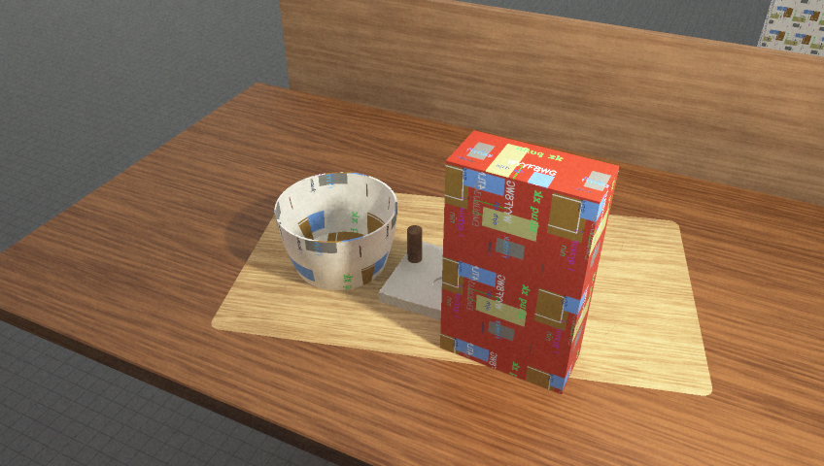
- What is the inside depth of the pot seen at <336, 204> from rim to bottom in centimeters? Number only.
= 8.5
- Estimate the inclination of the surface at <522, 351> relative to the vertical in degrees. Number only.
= 0
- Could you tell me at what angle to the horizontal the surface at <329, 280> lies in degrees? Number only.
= 75
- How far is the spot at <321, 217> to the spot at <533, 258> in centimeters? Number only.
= 37.5
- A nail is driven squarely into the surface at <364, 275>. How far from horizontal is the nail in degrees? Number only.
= 15
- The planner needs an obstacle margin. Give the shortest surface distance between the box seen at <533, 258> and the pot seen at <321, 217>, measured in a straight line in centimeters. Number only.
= 10.8
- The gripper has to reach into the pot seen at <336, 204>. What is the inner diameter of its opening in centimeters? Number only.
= 14.5
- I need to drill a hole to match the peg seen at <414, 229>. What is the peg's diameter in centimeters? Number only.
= 1.9
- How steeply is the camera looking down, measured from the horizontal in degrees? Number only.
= 37
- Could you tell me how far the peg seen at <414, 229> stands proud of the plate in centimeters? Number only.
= 4.6
